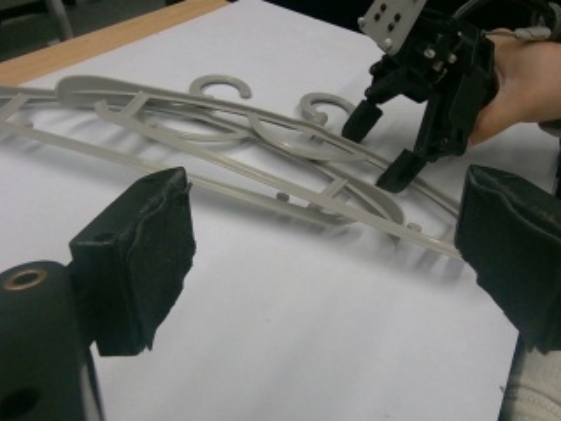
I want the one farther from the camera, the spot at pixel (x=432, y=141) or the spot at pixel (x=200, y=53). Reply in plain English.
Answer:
Probably the spot at pixel (x=200, y=53).
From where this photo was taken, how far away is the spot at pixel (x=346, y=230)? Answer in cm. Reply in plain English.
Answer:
The camera is 30 cm from the spot at pixel (x=346, y=230).
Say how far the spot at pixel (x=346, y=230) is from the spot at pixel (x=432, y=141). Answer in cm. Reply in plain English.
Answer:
Roughly 9 cm.
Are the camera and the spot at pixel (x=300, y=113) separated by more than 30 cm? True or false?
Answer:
True
